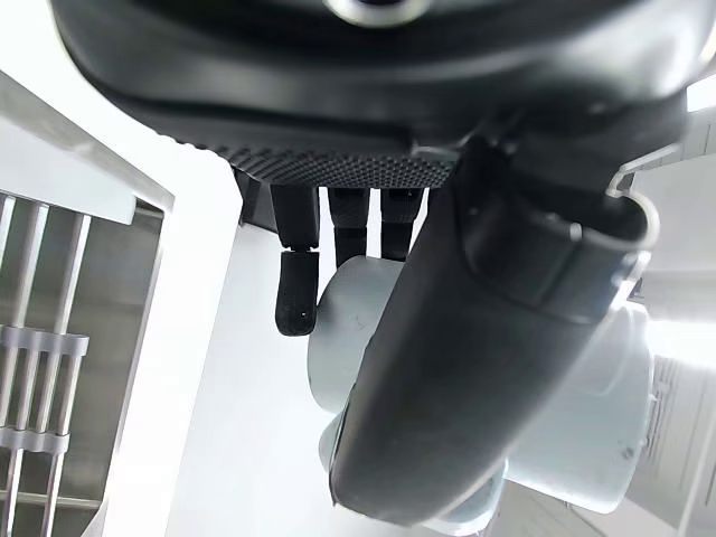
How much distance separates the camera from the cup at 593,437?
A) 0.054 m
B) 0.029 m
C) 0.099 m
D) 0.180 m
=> C)
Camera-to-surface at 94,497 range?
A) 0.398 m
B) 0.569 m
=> A)
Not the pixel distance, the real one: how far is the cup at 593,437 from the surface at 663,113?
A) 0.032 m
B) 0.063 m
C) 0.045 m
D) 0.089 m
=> D)
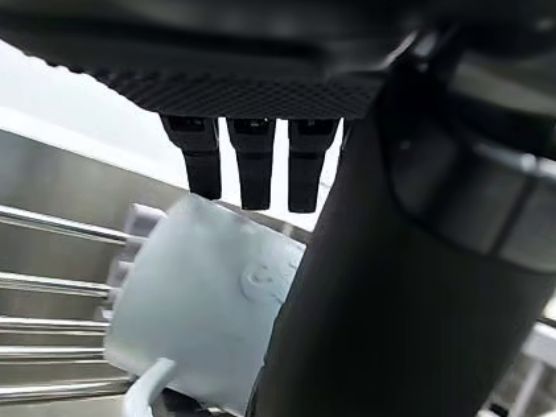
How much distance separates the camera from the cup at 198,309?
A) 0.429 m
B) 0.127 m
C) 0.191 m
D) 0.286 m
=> B)
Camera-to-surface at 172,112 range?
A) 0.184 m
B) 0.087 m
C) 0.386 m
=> B)
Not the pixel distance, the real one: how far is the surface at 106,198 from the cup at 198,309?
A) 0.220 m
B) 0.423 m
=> A)
